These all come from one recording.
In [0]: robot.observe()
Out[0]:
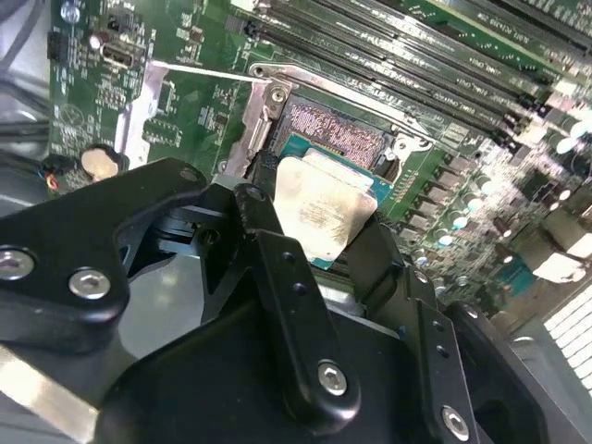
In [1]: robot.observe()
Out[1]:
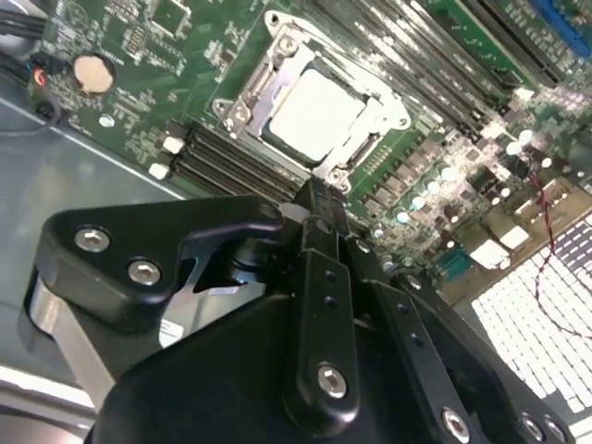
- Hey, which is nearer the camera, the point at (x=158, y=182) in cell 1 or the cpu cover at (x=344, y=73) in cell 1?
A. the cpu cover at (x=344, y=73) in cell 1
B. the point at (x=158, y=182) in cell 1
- A.
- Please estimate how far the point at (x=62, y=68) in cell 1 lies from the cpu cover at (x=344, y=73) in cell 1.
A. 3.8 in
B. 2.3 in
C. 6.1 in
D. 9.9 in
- C.
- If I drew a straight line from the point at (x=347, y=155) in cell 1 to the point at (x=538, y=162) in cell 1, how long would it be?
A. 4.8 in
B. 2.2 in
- A.
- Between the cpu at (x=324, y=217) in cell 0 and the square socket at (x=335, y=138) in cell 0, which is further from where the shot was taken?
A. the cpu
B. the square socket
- B.
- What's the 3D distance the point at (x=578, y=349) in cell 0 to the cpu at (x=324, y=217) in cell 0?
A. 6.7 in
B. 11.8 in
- A.
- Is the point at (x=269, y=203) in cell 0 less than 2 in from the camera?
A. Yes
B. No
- B.
